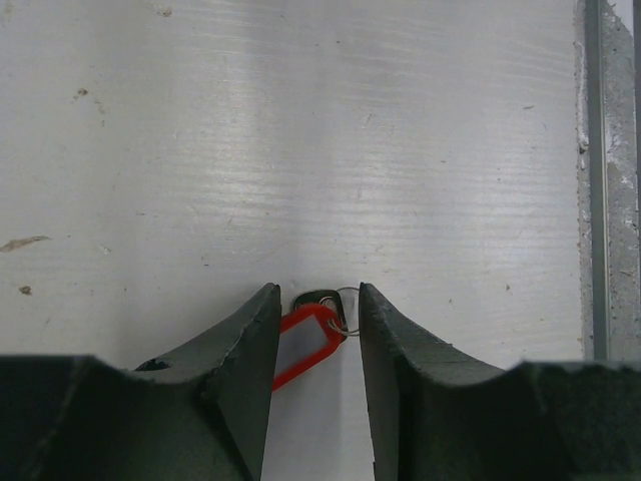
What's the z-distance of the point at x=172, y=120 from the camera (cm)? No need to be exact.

Roughly 15cm.

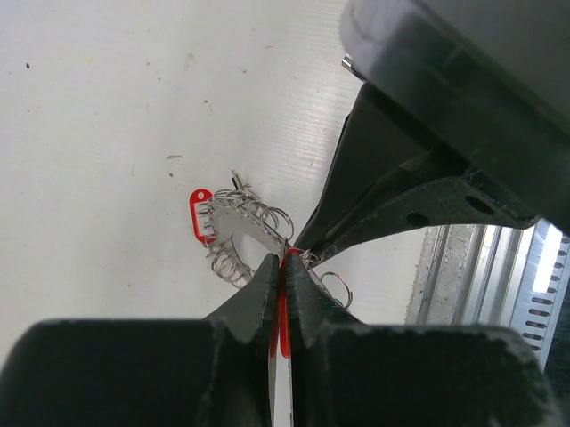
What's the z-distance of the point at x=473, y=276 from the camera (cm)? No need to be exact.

Roughly 30cm.

